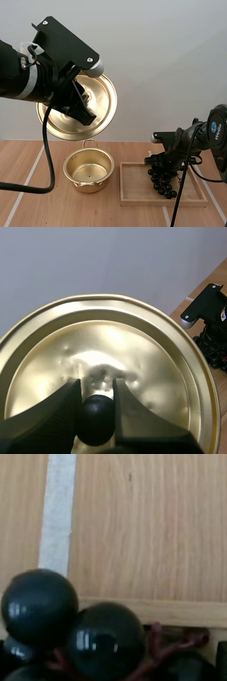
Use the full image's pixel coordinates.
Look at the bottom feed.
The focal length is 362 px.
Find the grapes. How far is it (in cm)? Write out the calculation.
Position in the image: (40, 604)
Opposite edges: (21, 641), (55, 572)
Apparent size = sqrt((55 - 21)**2 + (641 - 572)**2) = 77 px
Physical size ~ 1.9 cm
Distance = focal length * physical size / apparent size = 362 * 1.9 / 77 = 8.9 cm
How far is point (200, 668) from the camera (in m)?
0.105
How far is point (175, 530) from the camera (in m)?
0.143
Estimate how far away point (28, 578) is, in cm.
9.2
